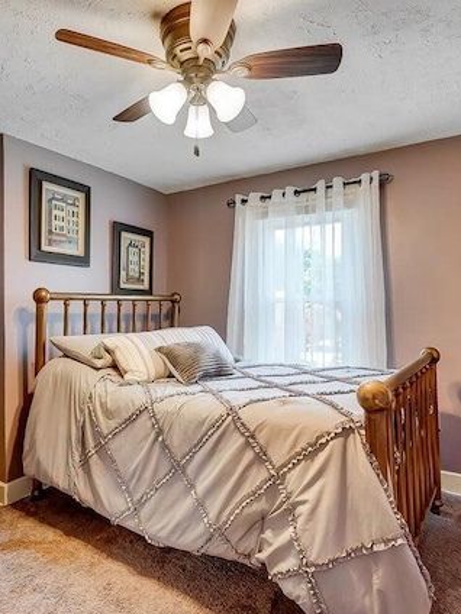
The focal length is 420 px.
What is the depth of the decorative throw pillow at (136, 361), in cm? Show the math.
Edge pixels: (103, 341), (170, 373)
Real size ≈ 42.6 cm
Apparent size = √((170 − 103)² + (373 − 341)²) = 74 px
Distance from the camera = focal length × real size ÷ apparent size = 420 × 42.6 ÷ 74 = 241.8 cm
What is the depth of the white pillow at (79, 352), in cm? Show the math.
Edge pixels: (50, 338), (112, 337)
Real size ≈ 37.2 cm
Apparent size = √((112 − 50)² + (338 − 337)²) = 62 px
Distance from the camera = focal length × real size ÷ apparent size = 420 × 37.2 ÷ 62 = 252.0 cm
